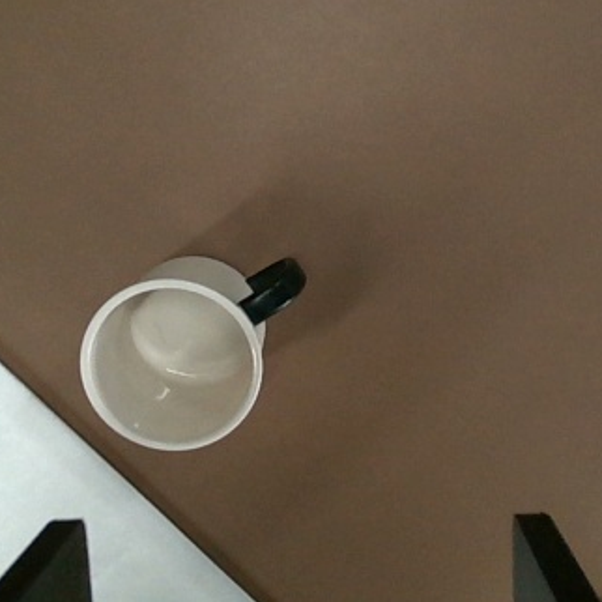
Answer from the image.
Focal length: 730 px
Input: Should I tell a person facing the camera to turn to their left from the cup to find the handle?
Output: Yes.
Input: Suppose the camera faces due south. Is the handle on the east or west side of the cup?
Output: West.
